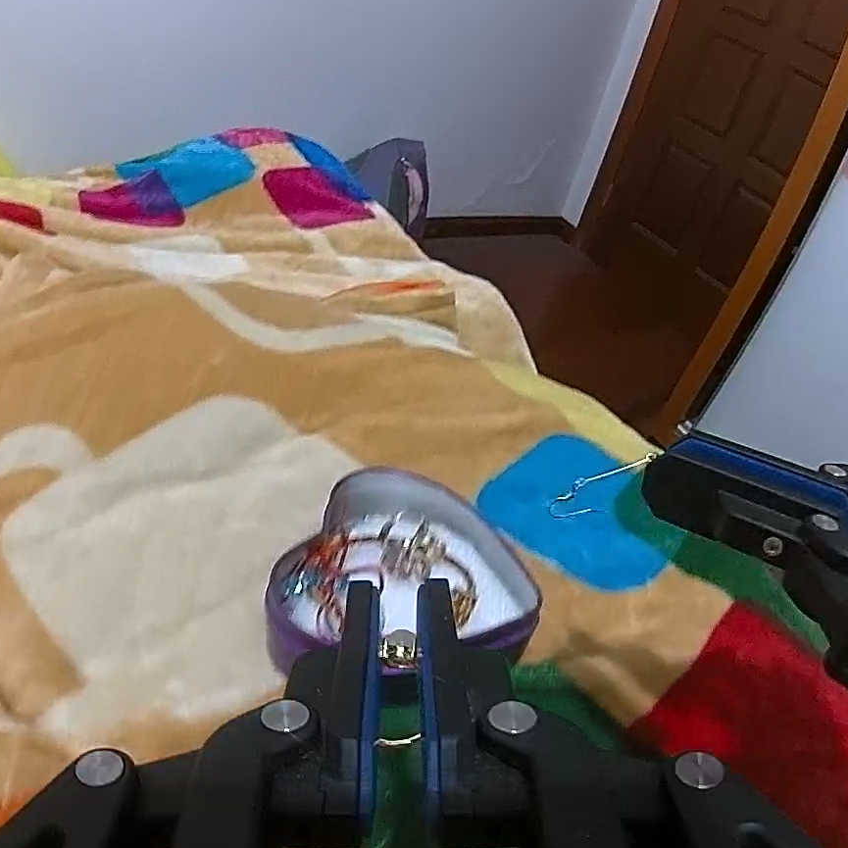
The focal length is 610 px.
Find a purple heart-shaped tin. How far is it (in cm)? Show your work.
Location: (499, 589)
Opposite edges: (269, 575), (517, 557)
Span in the image = sqrt((517 - 269)^2 + (575 - 557)^2) = 249 px
True span: about 9.8 cm
Depth = focal length * true span / span in the image = 610 * 9.8 / 249 = 24.0 cm
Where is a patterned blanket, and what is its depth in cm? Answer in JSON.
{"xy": [58, 424], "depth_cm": 26.0}
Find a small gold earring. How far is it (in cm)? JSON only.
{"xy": [398, 650], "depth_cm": 13.0}
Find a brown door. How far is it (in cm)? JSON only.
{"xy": [754, 72], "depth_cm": 132.9}
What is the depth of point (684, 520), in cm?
13.5
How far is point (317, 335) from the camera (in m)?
0.367
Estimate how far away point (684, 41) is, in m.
1.475
